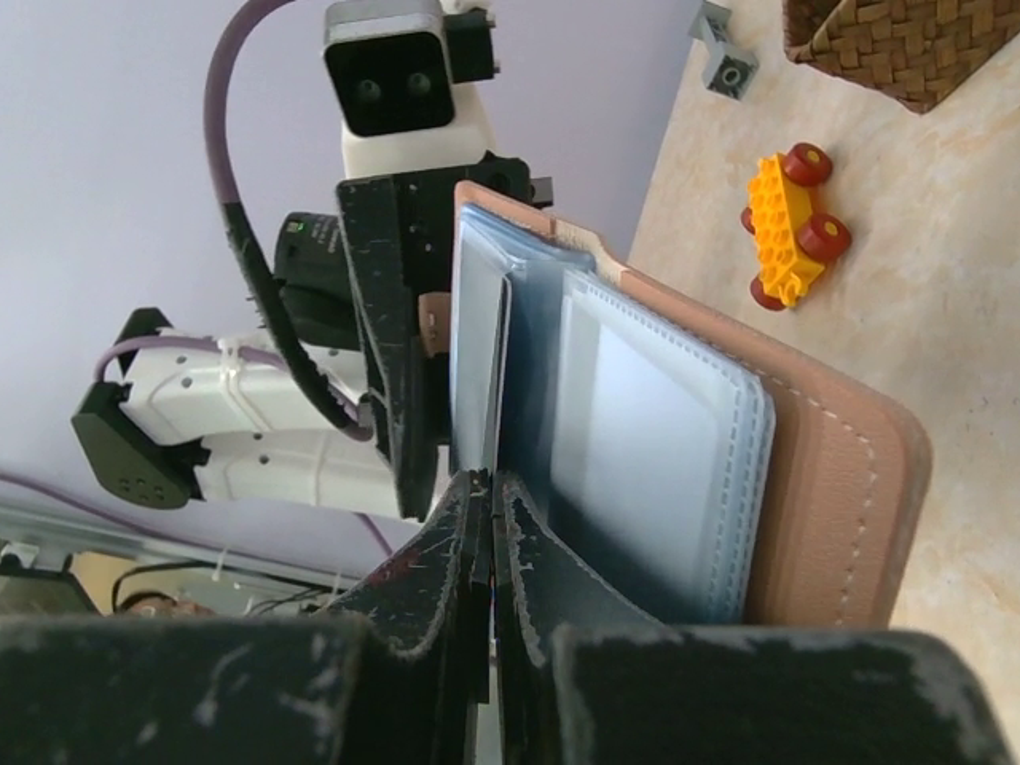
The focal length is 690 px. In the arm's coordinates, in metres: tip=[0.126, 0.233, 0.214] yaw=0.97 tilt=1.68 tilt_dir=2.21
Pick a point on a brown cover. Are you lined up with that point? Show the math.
Brown cover: at (848, 477)
Spot straight below the gripper: right of the image
Gap right in the image ≈ 0.056 m (measured in the arm's xy plane; from this camera angle, the point appears left of the landing spot)
Gap up in the image ≈ -0.057 m
Image right, in the arm's axes = (cos(yaw), sin(yaw)) = (cos(0.97), sin(0.97)) = (0.565, 0.825)
Image up, in the arm's axes = (-sin(yaw), cos(yaw)) = (-0.825, 0.565)
Move = gap right × image right + gap up × image up = 0.056 × (0.565, 0.825) + (-0.057) × (-0.825, 0.565) = (0.079, 0.014) m
Goal = tip + move = (0.126, 0.233) + (0.079, 0.014) = (0.205, 0.247) m
Length of the move = √(0.079² + 0.014²) = 0.080 m
Lined up (within 0.02 m)? 0.080 ≥ 0.02, so no
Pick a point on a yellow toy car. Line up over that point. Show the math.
Yellow toy car: at (802, 238)
Spot straight below the gripper: right of the image
Gap right in the image ≈ 0.029 m (measured in the arm's xy plane; from this camera angle, the point appears left of the landing spot)
Gap up in the image ≈ 0.260 m
Image right, in the arm's axes = (cos(yaw), sin(yaw)) = (cos(0.97), sin(0.97)) = (0.565, 0.825)
Image up, in the arm's axes = (-sin(yaw), cos(yaw)) = (-0.825, 0.565)
Move = gap right × image right + gap up × image up = 0.029 × (0.565, 0.825) + 0.260 × (-0.825, 0.565) = (-0.198, 0.171) m
Goal = tip + move = (0.126, 0.233) + (-0.198, 0.171) = (-0.072, 0.404) m
Length of the move = √((-0.198)² + 0.171²) = 0.262 m
Already lined up (within 0.02 m)? 0.262 ≥ 0.02, so no
